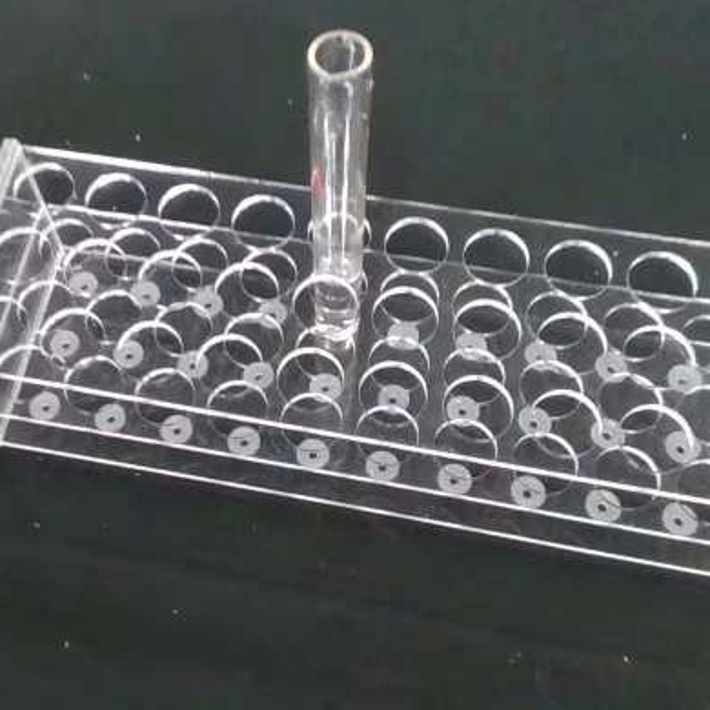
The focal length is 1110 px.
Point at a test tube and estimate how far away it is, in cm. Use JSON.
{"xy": [339, 53], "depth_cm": 28.0}
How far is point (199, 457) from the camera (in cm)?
38.0
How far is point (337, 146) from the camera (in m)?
0.29
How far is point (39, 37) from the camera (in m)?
0.48
